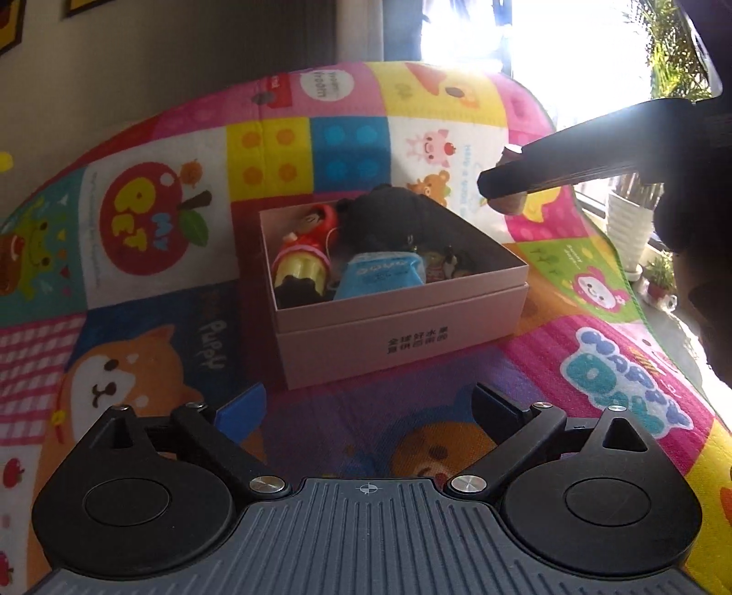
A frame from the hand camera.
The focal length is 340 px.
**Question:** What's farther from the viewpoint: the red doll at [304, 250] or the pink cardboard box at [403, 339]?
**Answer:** The red doll.

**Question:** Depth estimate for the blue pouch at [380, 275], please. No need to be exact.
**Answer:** 257 millimetres.

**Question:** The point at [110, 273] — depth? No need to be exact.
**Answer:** 319 millimetres.

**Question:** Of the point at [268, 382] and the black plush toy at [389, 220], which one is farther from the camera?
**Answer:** The black plush toy at [389, 220].

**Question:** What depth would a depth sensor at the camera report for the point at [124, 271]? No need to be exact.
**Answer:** 326 millimetres.

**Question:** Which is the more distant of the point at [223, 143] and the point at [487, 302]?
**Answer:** The point at [223, 143].

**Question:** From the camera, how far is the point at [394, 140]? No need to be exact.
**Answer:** 403 millimetres.

